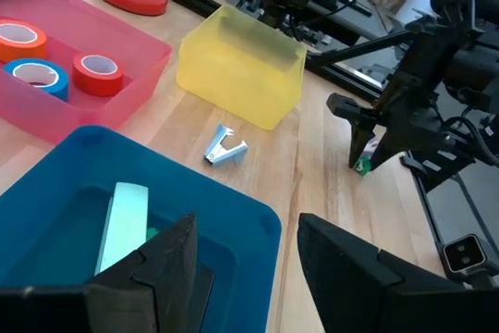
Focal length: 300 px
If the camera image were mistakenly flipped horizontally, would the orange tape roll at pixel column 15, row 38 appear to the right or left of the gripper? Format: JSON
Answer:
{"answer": "right"}
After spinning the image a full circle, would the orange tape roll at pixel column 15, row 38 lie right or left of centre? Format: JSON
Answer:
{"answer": "left"}
